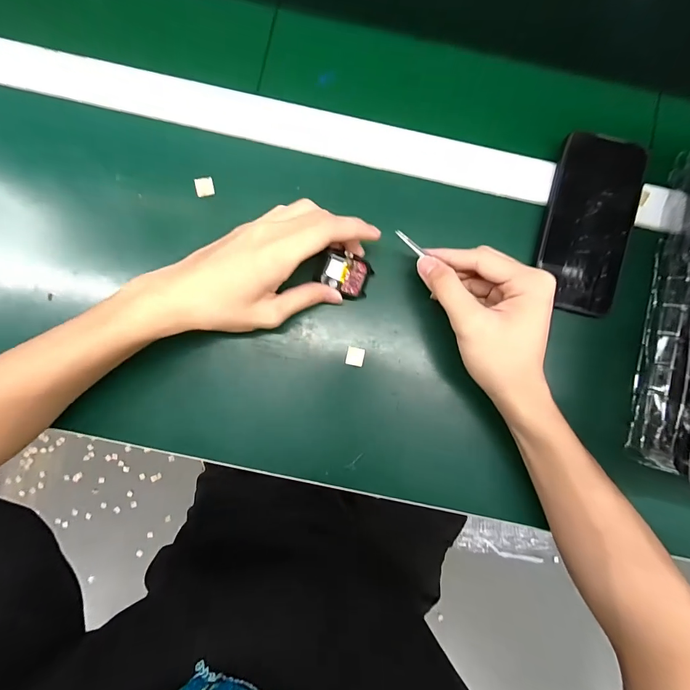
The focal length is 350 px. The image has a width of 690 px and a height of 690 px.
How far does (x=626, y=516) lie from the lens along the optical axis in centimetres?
27.6

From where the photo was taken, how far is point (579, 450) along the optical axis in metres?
0.27

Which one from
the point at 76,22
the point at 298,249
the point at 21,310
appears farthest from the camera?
the point at 76,22

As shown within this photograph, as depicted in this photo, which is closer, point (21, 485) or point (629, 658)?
point (629, 658)

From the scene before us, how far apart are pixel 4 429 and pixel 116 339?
11.1 cm

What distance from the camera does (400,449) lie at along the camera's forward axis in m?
0.35

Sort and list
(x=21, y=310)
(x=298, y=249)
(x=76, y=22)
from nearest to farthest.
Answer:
(x=298, y=249) → (x=21, y=310) → (x=76, y=22)

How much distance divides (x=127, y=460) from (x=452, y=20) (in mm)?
1559

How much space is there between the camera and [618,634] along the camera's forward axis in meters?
0.29

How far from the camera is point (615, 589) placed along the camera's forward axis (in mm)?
272

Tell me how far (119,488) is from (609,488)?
3.930 feet

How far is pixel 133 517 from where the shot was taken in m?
1.02

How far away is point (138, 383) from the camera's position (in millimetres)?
315

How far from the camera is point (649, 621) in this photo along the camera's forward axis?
264 millimetres

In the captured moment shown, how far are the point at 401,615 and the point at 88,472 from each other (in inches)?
39.89

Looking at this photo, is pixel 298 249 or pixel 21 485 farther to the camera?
pixel 21 485

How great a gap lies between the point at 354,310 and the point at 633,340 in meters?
0.27

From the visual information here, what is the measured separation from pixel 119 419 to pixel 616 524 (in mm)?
422

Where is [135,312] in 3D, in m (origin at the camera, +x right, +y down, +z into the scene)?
(-0.155, -0.024, 0.261)

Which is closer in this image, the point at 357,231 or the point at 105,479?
the point at 357,231

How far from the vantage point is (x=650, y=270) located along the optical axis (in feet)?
1.10

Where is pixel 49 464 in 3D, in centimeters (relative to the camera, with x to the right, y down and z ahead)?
(-87.7, 35.6, 104.7)

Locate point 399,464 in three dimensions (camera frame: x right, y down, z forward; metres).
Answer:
(0.055, 0.120, 0.355)
